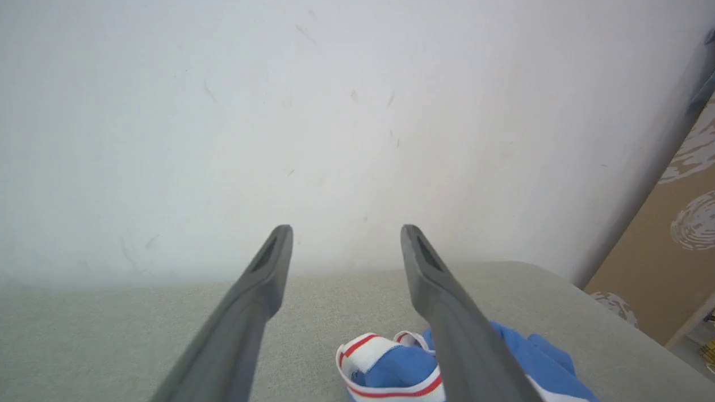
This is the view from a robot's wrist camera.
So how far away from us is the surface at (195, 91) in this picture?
The surface at (195, 91) sits about 0.358 meters away.

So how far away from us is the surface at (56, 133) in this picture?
The surface at (56, 133) sits about 0.327 meters away.

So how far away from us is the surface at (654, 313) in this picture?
The surface at (654, 313) sits about 0.750 meters away.

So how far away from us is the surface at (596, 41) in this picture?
The surface at (596, 41) sits about 0.519 meters away.

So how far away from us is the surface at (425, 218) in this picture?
The surface at (425, 218) sits about 0.577 meters away.

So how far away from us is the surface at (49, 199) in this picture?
The surface at (49, 199) sits about 0.354 meters away.

